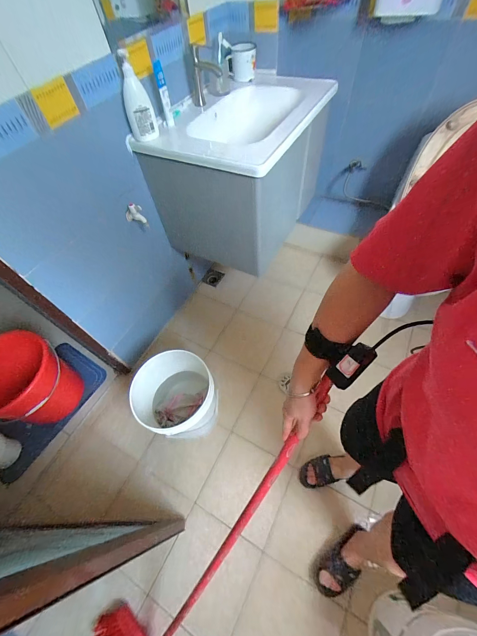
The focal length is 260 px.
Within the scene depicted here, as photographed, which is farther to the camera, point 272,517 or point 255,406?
point 255,406

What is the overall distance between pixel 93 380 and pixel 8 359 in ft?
1.261

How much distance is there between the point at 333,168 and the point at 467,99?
61.0cm

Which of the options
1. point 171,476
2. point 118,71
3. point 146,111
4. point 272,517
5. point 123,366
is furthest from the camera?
point 123,366

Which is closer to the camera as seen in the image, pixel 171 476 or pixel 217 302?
pixel 171 476

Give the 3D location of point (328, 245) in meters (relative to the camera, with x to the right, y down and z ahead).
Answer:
(0.573, -0.462, 1.680)

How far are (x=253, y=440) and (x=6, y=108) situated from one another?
1278 millimetres

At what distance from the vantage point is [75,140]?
0.757 m

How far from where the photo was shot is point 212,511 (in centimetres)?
100.0

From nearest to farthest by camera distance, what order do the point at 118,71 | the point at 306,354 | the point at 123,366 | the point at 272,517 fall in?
1. the point at 306,354
2. the point at 118,71
3. the point at 272,517
4. the point at 123,366

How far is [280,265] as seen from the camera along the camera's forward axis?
1667 millimetres

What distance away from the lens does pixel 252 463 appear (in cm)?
108.1

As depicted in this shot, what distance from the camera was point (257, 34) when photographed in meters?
1.046

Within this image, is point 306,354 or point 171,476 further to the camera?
point 171,476

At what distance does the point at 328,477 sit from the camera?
1004 millimetres

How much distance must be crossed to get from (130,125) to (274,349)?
1076mm

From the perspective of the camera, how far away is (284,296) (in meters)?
1.696

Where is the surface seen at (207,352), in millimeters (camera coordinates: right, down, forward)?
(-169, 188, 1436)

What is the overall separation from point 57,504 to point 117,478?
253mm

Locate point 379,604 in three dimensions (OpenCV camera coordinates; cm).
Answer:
(44.4, 90.1, 82.6)

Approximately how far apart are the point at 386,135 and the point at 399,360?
3.731ft

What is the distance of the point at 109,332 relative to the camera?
1.183 meters

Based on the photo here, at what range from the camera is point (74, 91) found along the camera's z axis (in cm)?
67.8
